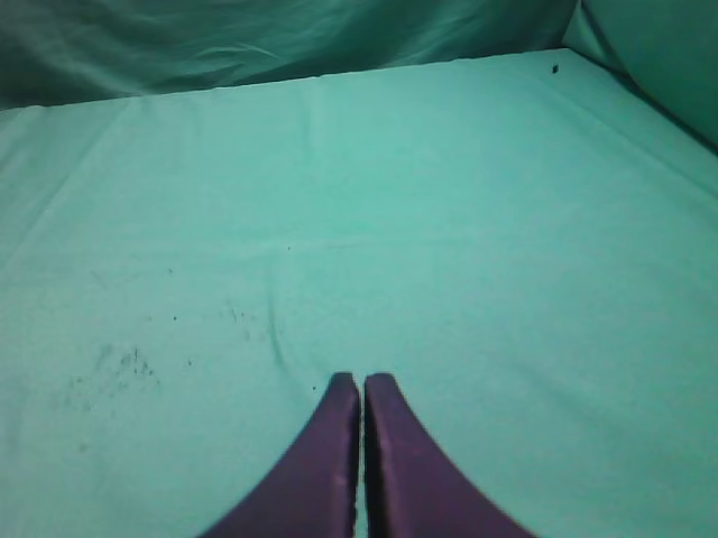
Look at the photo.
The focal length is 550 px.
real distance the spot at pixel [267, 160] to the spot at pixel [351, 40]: 10.2 in
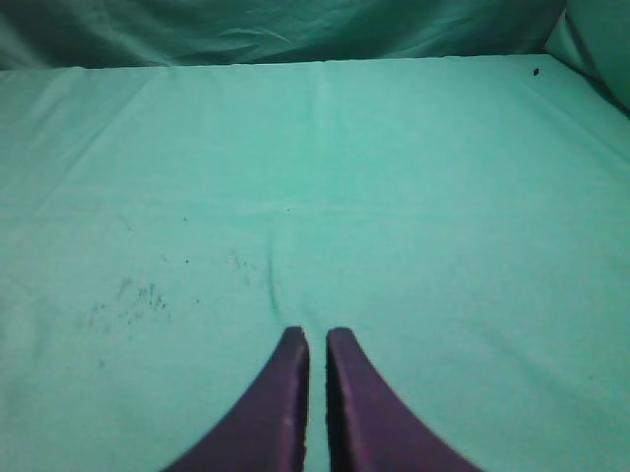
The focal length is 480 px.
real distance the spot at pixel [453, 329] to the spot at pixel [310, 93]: 15.2 in
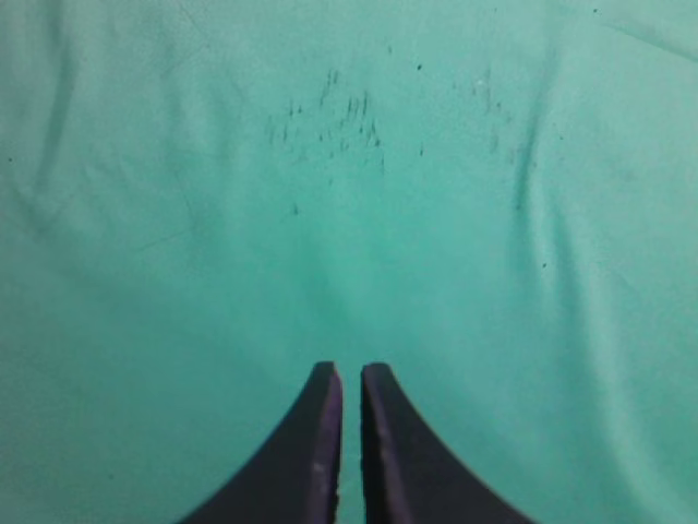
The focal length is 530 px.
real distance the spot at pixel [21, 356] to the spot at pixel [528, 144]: 10.3 in
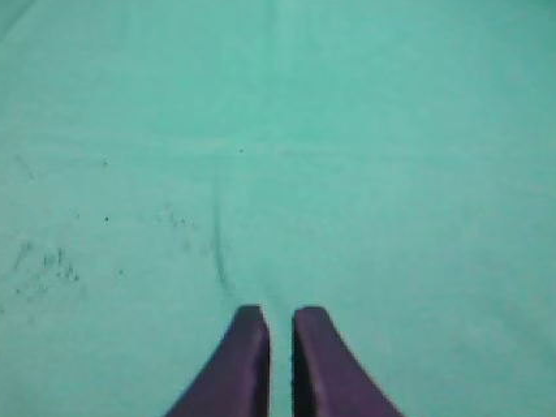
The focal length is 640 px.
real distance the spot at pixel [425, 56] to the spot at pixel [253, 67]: 5.2 in
